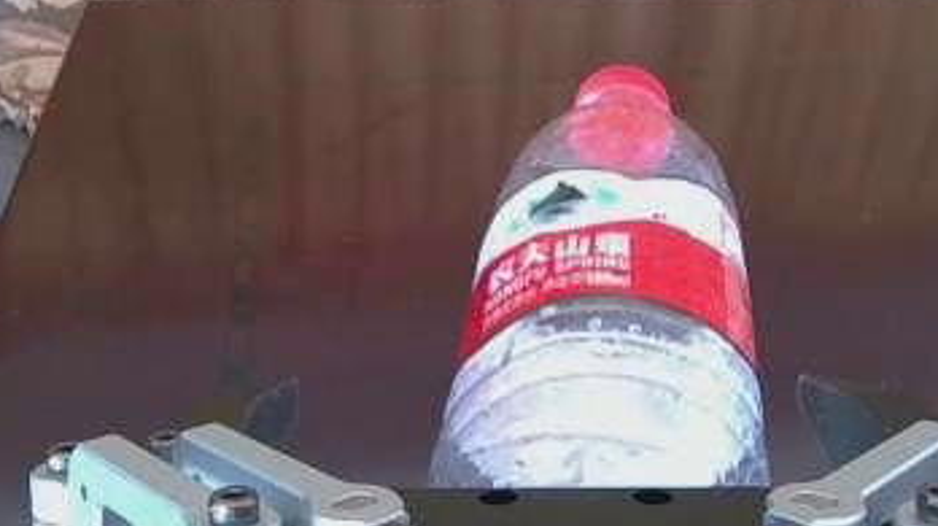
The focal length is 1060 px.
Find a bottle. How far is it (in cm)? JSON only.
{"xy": [610, 341], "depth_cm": 20.5}
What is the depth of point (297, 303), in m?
0.305
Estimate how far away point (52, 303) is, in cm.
30.0
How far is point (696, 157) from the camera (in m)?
0.274
